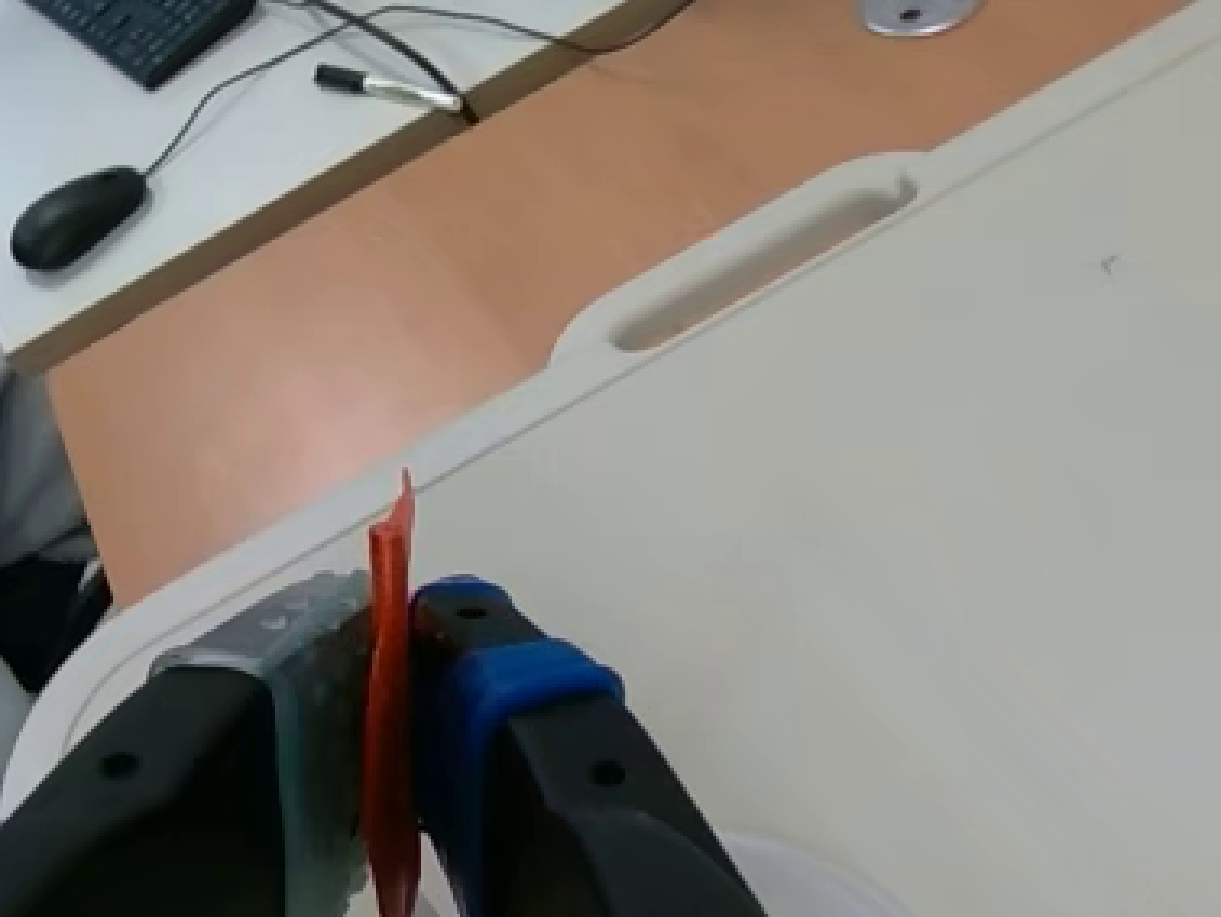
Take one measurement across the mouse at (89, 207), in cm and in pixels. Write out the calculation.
Real size ≈ 10.6 cm
Edge pixels: (14, 257), (141, 173)
Size in the image = √((141 - 14)² + (257 - 173)²) = 152 px
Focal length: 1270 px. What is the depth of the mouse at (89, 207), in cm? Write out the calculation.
Depth = focal length × real size / size in the image = 1270 × 10.6 / 152 = 88.6 cm
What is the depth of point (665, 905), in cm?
7.6
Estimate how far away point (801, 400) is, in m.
0.350
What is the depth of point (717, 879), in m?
0.078
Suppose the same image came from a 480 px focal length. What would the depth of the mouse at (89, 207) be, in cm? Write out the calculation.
Depth = focal length × real size / size in the image = 480 × 10.6 / 152 = 33.5 cm
